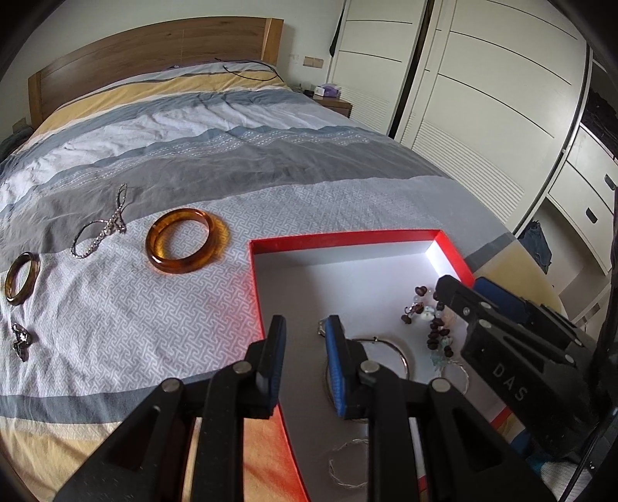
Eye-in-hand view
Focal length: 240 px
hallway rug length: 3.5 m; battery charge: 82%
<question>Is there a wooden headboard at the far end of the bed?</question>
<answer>Yes, there is.</answer>
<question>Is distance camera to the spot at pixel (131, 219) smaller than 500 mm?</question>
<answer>yep</answer>
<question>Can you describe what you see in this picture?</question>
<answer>Black gripper jaws reach over a bed with a striped cover, where bangles and other jewellery lie beside a red-rimmed white box holding more jewellery, with white wardrobes behind.</answer>
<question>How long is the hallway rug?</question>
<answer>The hallway rug is 3.5 m long.</answer>
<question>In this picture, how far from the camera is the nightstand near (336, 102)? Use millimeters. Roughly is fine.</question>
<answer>approximately 1361 mm</answer>
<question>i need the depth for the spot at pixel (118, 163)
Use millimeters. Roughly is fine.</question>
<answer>approximately 292 mm</answer>
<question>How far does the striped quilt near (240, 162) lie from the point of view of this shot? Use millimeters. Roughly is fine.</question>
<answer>approximately 313 mm</answer>
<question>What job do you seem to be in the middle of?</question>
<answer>I seem to be sorting bracelets and other jewellery from the bed into a box.</answer>
